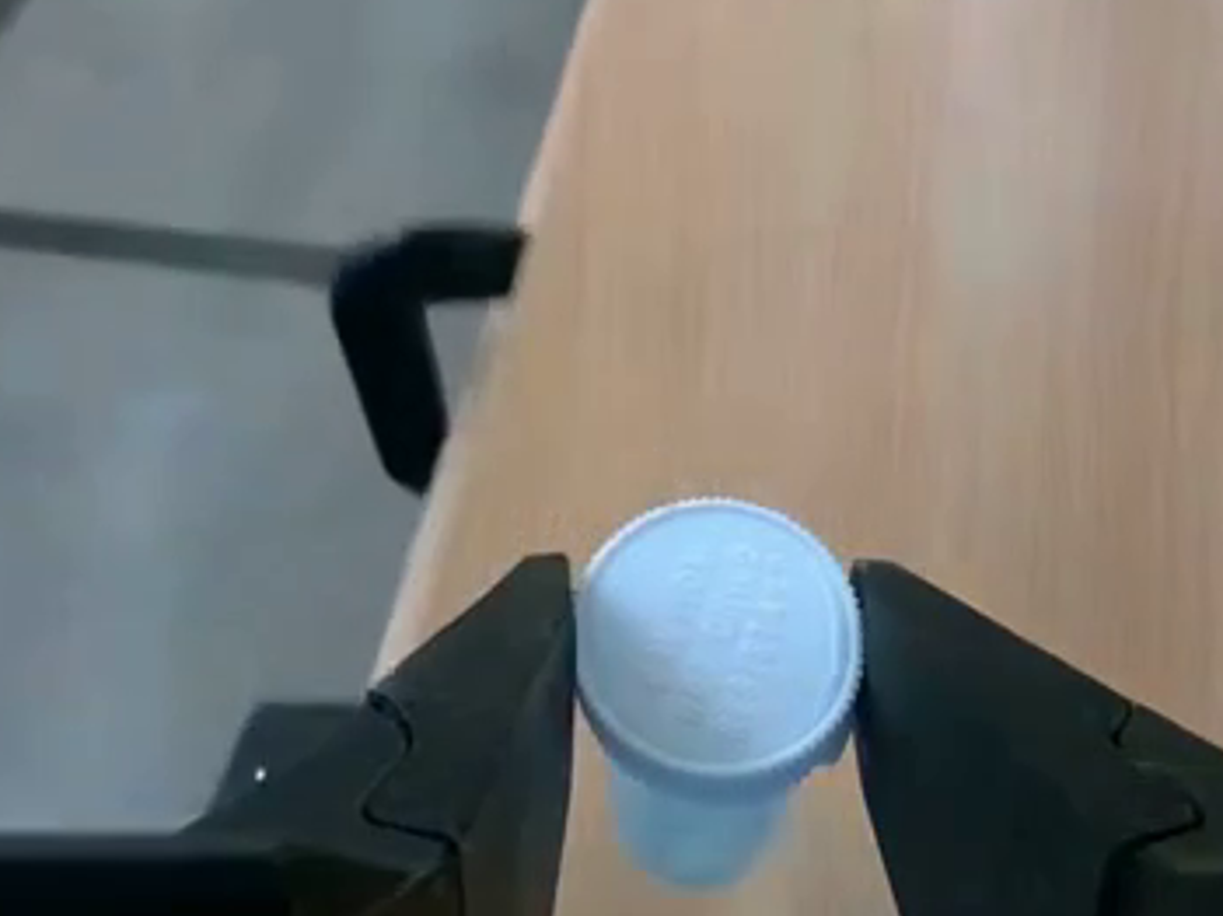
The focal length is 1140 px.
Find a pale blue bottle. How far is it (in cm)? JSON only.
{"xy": [711, 680], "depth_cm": 9.1}
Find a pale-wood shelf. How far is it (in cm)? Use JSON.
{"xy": [1036, 235], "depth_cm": 22.1}
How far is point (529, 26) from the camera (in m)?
1.767
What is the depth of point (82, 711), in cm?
119.3
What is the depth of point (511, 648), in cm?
8.3
